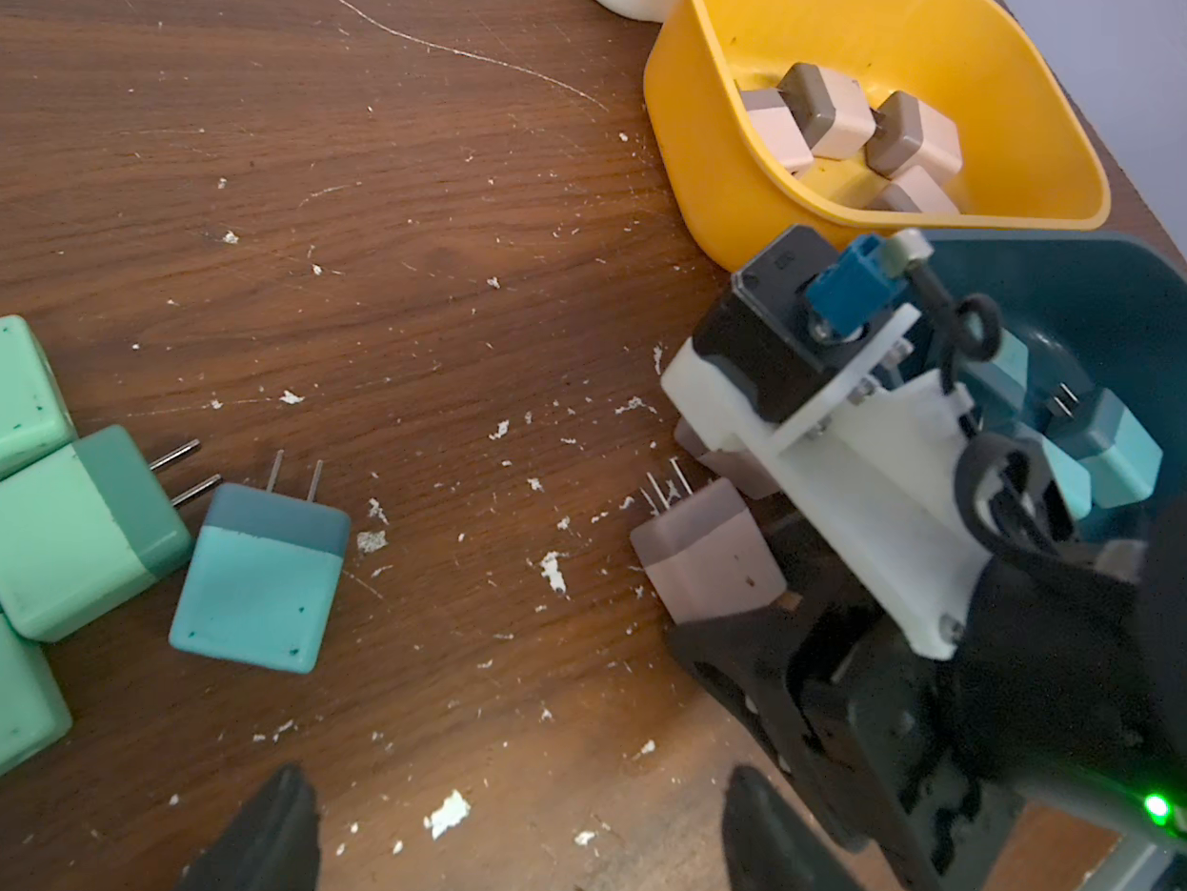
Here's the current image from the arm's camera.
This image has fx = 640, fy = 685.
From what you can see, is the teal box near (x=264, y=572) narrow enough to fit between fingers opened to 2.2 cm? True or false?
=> False
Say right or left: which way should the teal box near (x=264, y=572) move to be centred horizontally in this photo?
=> Right
